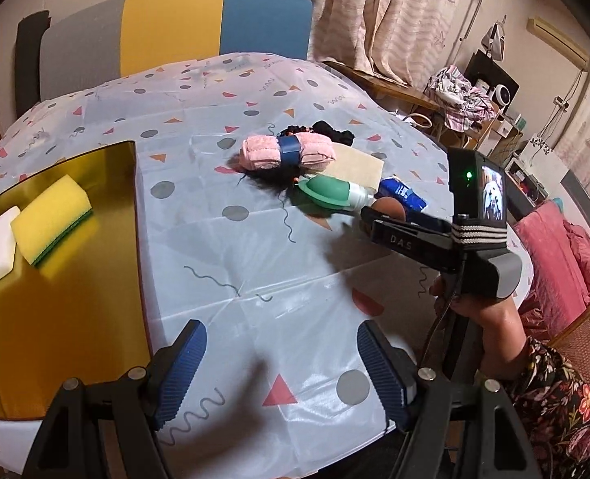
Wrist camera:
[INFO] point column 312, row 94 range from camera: 53.8 cm
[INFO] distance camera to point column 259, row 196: 29.1 cm
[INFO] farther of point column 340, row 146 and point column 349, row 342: Point column 340, row 146
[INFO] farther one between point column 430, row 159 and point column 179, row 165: Point column 430, row 159
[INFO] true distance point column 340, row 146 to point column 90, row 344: 40.7 cm
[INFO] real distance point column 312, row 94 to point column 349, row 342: 56.0 cm
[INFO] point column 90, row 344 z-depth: 14.2 cm
